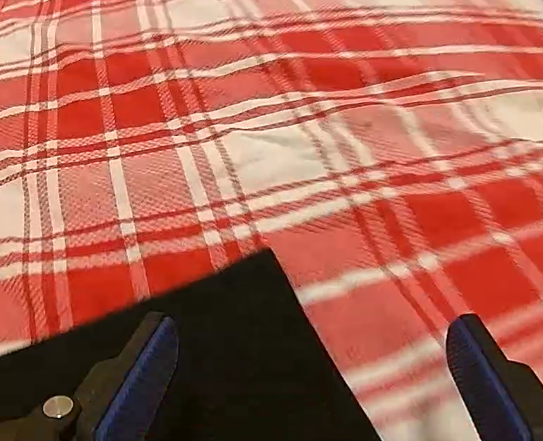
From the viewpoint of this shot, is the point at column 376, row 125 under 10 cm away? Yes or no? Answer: no
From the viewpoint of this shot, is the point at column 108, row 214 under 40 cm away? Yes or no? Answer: yes
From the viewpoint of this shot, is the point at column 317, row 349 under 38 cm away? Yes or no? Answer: yes
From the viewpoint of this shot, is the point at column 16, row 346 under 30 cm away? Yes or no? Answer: yes
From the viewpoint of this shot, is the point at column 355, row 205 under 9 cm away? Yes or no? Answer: no
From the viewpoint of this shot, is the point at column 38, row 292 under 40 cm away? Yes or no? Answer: yes
